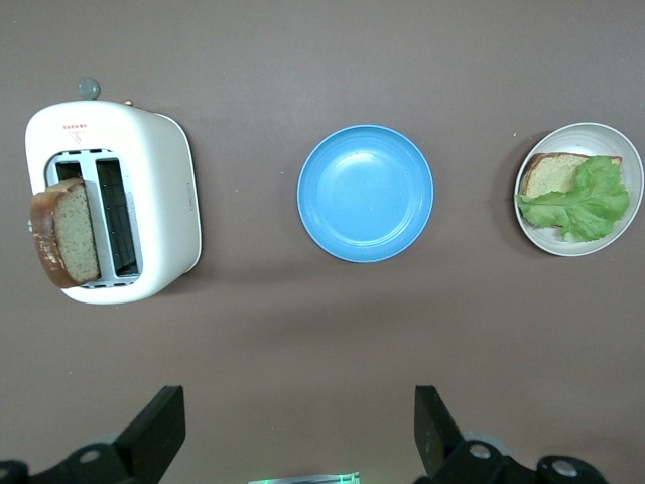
<question>From the camera, how far is the blue plate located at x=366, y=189, in inches? Return JSON.</question>
<answer>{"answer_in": 22.9}</answer>
<question>Along the tool's pointing axis, how far past the tip is the toaster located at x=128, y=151, in inches? Return JSON.</question>
<answer>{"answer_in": 10.2}</answer>
<question>Am I to the right of the slice located at x=61, y=222, meaning I should slide left? Return JSON.</question>
<answer>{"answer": true}</answer>
